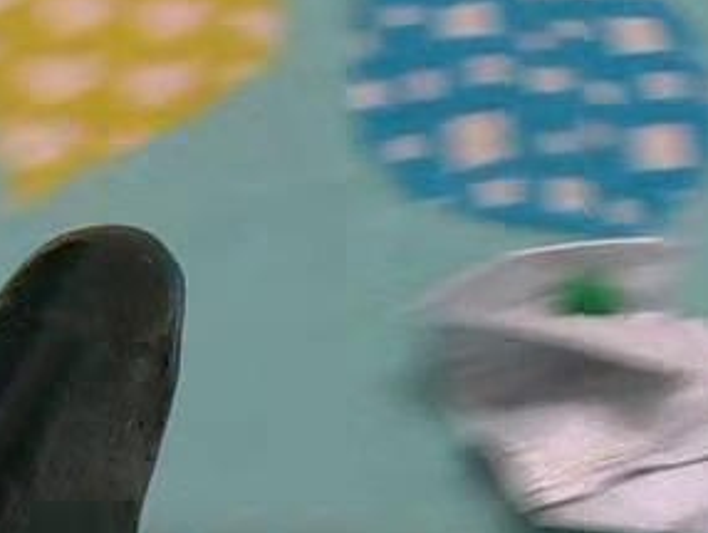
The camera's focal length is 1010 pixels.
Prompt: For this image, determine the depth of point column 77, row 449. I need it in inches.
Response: roughly 3 inches

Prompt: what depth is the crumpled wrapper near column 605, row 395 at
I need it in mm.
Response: roughly 253 millimetres

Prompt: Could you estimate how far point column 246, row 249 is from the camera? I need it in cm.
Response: roughly 30 centimetres

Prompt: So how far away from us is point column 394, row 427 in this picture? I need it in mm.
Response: roughly 269 millimetres

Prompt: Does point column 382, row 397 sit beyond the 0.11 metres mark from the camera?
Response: yes

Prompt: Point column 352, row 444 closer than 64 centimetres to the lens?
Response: yes

